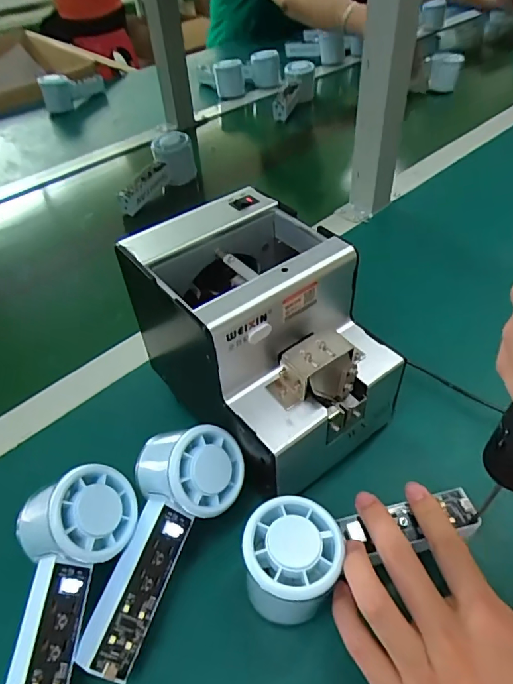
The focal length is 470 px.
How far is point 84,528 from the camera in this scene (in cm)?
28.4

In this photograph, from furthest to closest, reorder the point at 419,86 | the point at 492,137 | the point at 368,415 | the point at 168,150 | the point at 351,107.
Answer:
the point at 351,107
the point at 419,86
the point at 492,137
the point at 168,150
the point at 368,415

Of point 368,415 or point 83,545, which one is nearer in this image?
point 83,545

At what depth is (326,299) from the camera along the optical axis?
355 mm

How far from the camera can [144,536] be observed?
0.969ft

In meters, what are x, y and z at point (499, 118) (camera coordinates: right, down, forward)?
(0.417, -0.384, 0.807)

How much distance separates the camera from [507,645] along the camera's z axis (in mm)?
227

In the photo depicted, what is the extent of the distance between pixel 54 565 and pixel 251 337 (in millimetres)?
181

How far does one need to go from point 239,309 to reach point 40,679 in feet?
0.747

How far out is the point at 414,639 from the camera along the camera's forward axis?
0.237 metres

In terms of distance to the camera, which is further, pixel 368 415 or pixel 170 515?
pixel 368 415

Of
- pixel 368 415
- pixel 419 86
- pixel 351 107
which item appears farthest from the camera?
pixel 351 107

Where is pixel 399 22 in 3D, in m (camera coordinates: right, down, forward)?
(0.144, -0.320, 0.471)

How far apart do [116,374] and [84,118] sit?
0.810m

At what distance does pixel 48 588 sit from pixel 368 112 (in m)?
0.642

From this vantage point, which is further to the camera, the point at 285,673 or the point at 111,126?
the point at 111,126

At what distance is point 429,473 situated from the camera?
14.21 inches

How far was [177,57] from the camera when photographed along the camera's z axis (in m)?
0.835

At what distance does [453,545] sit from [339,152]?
0.988 m

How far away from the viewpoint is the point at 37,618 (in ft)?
0.884

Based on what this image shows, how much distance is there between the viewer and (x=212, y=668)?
279 millimetres

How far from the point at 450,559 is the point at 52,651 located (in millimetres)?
228

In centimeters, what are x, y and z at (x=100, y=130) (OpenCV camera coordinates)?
(-32.7, -44.4, 98.7)
